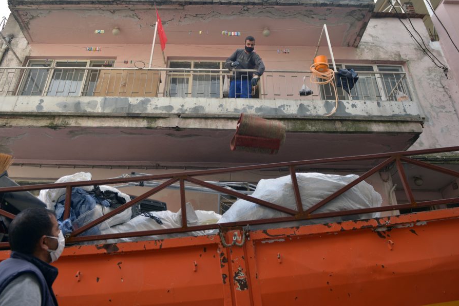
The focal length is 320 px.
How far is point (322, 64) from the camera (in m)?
6.406
